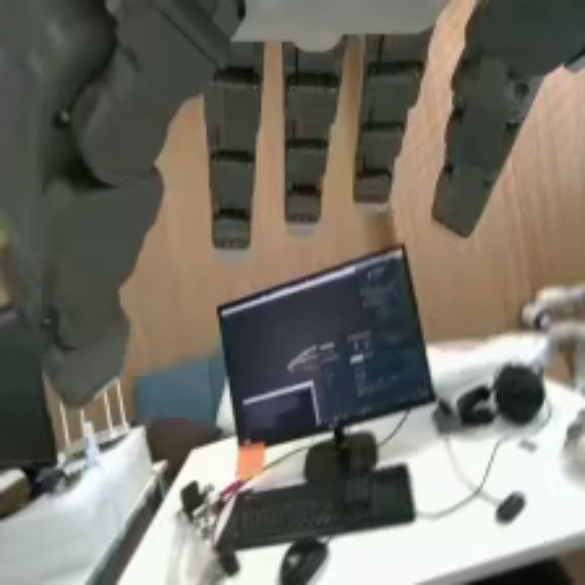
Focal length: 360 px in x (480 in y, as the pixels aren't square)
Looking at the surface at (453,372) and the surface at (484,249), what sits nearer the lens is the surface at (453,372).
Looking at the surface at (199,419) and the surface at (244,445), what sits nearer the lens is the surface at (244,445).
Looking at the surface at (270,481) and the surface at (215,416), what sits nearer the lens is the surface at (270,481).
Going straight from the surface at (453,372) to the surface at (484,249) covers 172 cm.
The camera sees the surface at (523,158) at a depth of 248 cm.
